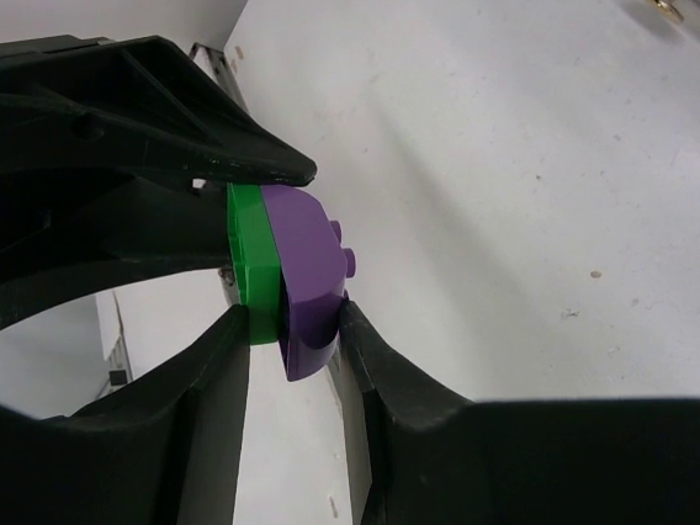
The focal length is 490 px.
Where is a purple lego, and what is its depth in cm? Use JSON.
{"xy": [317, 268], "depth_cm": 13.7}
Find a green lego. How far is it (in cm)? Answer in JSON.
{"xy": [254, 253], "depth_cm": 14.0}
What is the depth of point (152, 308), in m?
0.813
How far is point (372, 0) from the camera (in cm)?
44.2
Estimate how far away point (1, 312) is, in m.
0.159
